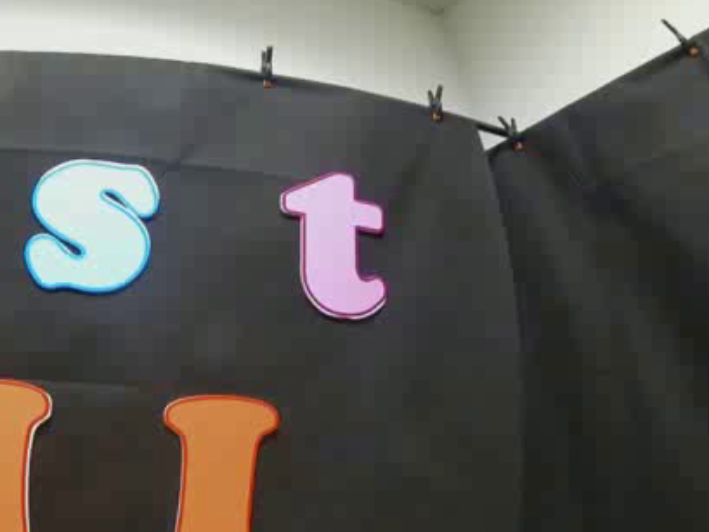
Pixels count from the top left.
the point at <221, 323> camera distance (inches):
31.5
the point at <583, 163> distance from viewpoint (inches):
40.6
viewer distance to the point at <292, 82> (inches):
41.4
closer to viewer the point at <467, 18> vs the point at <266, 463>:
point at <266, 463>
